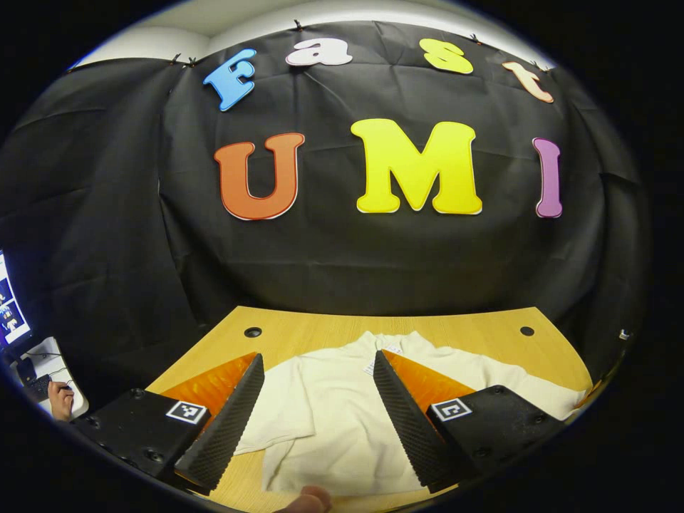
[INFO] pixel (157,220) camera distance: 624 millimetres
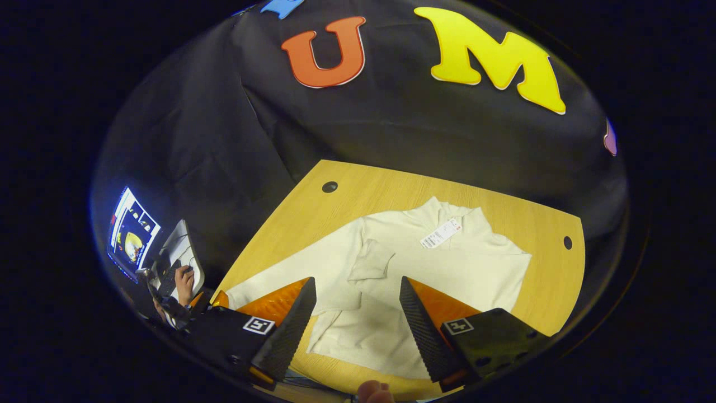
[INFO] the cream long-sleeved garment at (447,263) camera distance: 356 millimetres
